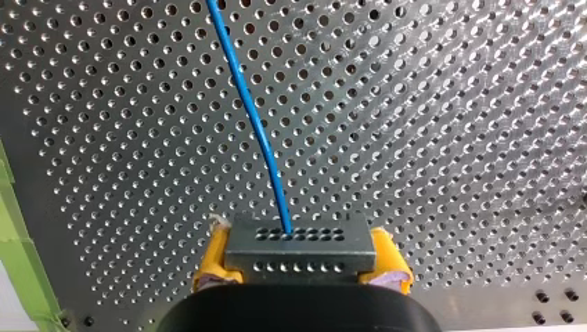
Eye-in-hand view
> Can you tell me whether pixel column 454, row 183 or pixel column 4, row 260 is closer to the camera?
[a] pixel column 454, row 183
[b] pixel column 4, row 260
[a] pixel column 454, row 183
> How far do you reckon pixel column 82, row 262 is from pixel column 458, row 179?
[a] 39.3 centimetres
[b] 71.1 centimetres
[a] 39.3 centimetres
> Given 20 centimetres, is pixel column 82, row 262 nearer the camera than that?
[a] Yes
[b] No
[b] No
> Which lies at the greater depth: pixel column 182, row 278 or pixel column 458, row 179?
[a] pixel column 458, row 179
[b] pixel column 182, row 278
[b] pixel column 182, row 278
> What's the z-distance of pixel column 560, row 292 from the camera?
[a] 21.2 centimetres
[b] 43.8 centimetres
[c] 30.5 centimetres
[b] 43.8 centimetres
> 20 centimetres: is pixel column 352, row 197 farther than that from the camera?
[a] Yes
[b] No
[a] Yes
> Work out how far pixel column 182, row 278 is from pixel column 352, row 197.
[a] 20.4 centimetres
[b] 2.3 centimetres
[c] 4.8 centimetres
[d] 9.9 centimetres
[a] 20.4 centimetres
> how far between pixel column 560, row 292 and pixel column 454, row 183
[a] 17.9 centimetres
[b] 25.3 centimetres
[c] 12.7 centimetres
[a] 17.9 centimetres
